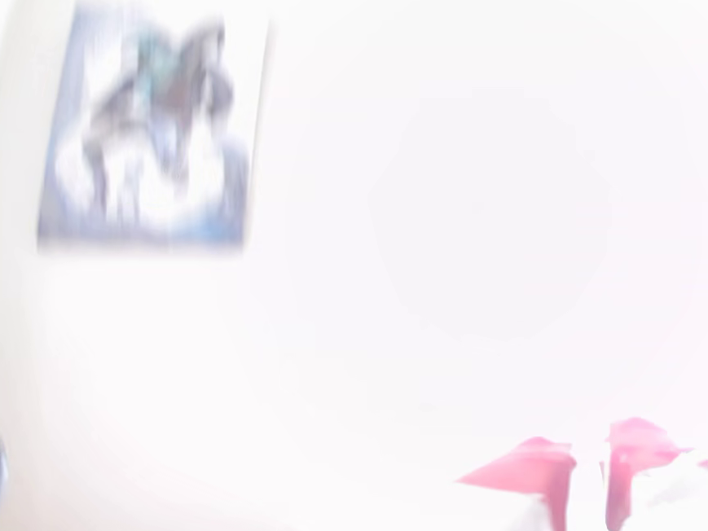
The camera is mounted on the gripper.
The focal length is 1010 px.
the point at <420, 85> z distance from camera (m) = 0.99
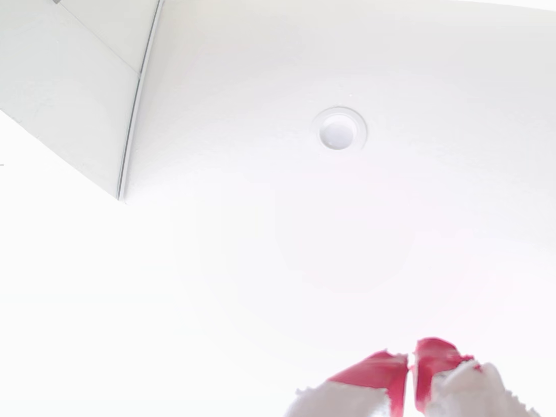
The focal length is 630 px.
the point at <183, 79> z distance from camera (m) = 0.65
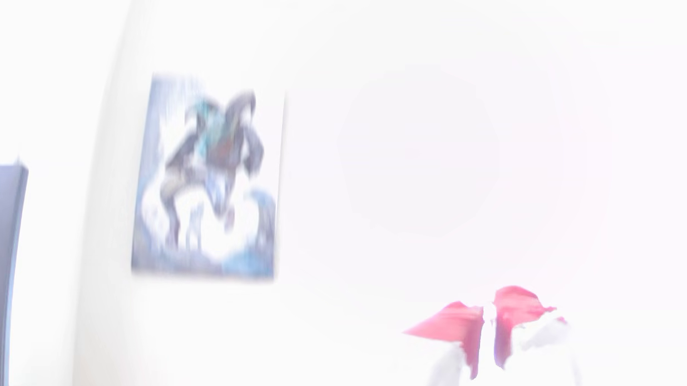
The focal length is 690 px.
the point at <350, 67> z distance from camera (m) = 1.04
